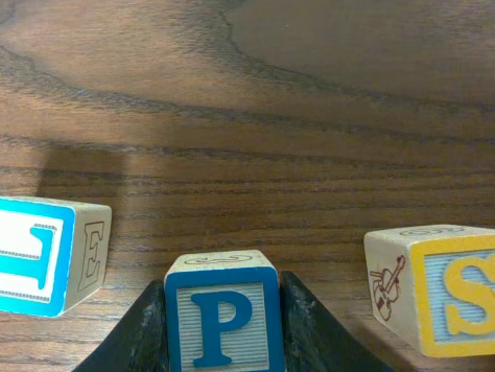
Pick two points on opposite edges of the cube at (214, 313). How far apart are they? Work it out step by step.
True size ≈ 2.8 cm
Endpoints: (167, 317), (279, 309)
Size in the image = √((279 − 167)² + (317 − 309)²) = 112 px
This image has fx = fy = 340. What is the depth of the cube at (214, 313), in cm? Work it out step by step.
Depth = focal length × true size / size in the image = 340 × 2.8 / 112 = 8.5 cm
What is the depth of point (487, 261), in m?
0.086
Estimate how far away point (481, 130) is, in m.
0.119
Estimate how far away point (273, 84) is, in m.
0.124
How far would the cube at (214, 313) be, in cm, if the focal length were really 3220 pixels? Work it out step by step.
Depth = focal length × true size / size in the image = 3220 × 2.8 / 112 = 80.5 cm
